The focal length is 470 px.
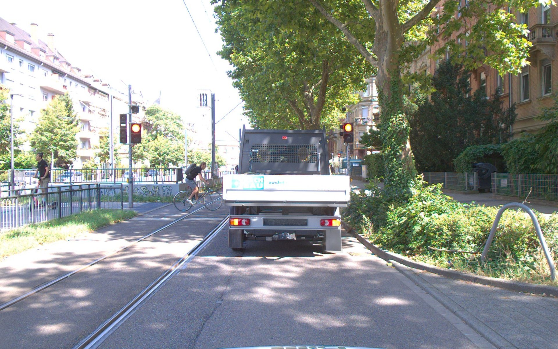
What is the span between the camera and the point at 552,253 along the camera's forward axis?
596 centimetres

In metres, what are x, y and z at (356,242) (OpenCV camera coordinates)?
(1.53, 1.42, 9.80)

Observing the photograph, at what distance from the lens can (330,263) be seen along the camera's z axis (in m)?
7.62

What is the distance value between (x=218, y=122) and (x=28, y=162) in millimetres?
26065

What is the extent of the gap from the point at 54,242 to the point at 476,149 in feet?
66.1

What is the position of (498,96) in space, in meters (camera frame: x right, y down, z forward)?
(12.49, -4.17, 27.32)

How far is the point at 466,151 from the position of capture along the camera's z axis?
23.6 meters

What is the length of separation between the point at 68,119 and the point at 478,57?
44449 mm

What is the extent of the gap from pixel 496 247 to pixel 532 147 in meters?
11.2

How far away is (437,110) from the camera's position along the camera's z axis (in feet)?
94.2

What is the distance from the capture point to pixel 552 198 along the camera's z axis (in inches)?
625

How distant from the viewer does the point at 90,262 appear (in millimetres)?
7720

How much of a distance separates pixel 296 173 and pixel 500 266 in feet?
14.1

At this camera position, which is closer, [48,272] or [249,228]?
[48,272]

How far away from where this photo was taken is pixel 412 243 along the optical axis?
8.19 m

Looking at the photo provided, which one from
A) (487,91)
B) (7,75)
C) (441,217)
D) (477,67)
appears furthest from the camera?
(7,75)

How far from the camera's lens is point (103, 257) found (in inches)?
328

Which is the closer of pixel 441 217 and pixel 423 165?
pixel 441 217

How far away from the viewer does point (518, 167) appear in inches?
733

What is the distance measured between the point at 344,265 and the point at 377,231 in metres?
3.26

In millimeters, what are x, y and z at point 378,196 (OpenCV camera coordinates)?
(2519, 631, 12471)

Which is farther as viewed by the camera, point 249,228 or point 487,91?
point 487,91

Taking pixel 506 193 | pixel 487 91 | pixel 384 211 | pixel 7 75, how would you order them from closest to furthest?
pixel 384 211, pixel 506 193, pixel 487 91, pixel 7 75
